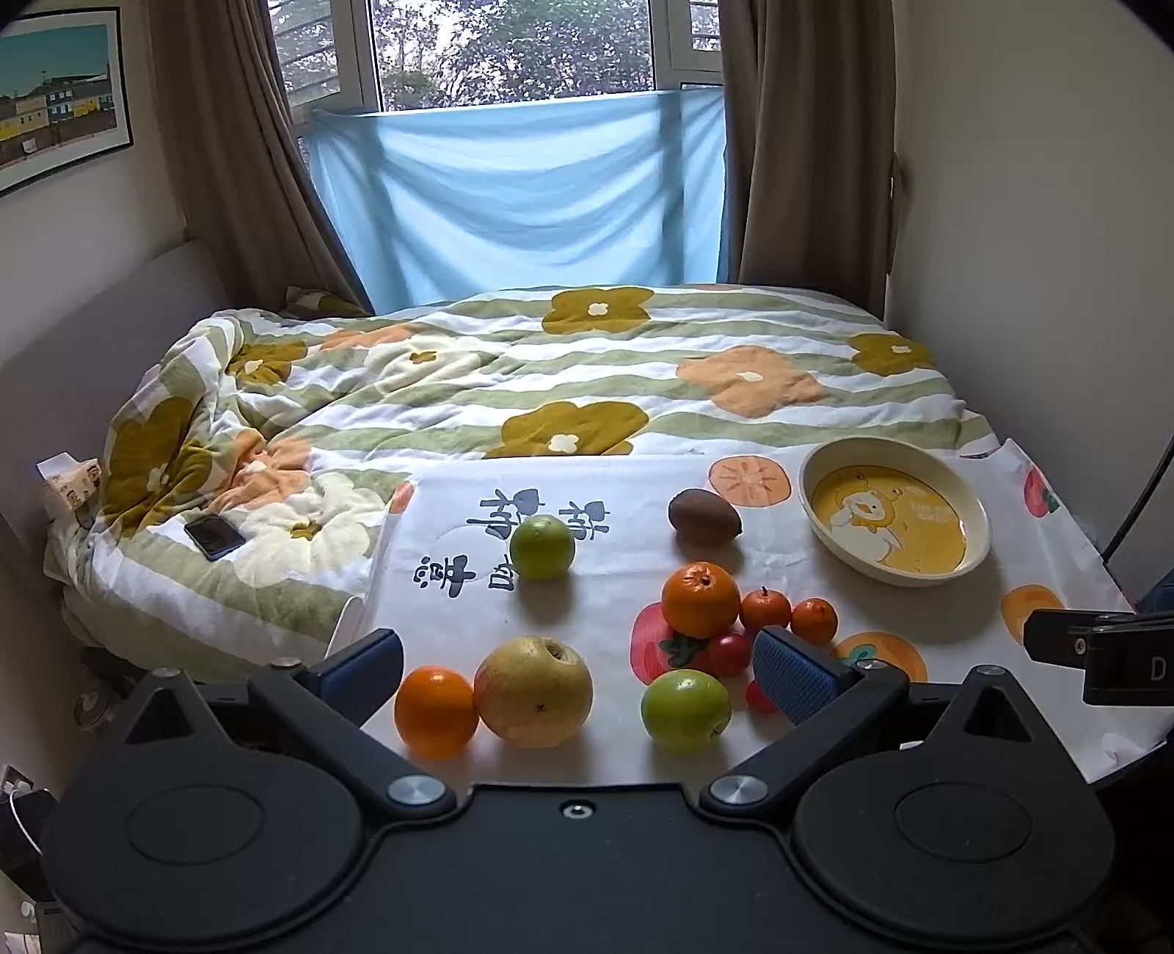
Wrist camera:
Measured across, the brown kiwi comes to 4.3cm.
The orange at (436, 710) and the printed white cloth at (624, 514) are 25.7cm apart.
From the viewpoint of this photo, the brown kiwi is 44.9cm away.
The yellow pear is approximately 7.0cm in width.
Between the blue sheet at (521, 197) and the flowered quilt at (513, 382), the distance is 80.9cm.
